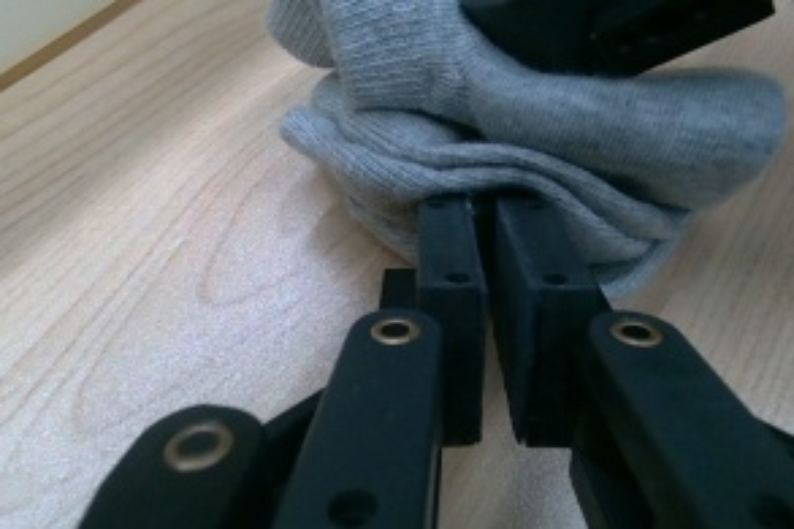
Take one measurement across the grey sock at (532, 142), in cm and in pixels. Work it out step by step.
Real span: about 7.4 cm
Endpoints: (269, 18), (687, 216)
Span in the image = sqrt((687 - 269)^2 + (216 - 18)^2) = 463 px
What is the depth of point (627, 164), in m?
0.089
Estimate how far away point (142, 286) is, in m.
0.114
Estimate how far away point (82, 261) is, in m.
0.117
